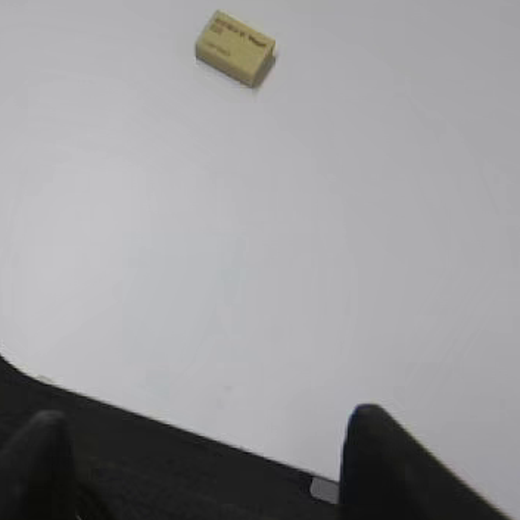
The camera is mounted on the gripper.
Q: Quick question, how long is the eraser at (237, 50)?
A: Around 3.3cm
